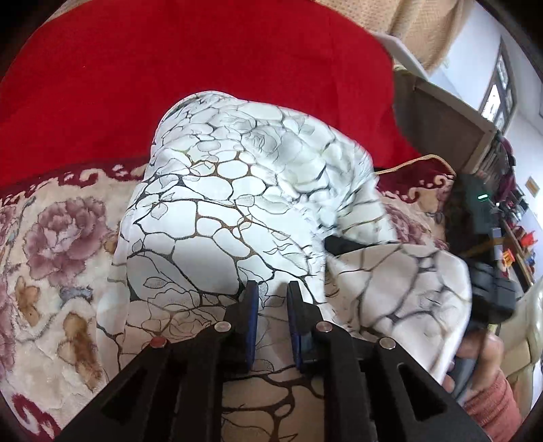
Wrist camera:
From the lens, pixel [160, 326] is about 9.7 centimetres away.
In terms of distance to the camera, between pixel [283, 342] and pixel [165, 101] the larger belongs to pixel [165, 101].
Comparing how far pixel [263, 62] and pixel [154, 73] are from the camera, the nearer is pixel [154, 73].
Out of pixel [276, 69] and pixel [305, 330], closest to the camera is pixel [305, 330].
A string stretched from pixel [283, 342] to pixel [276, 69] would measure 49.0 centimetres.
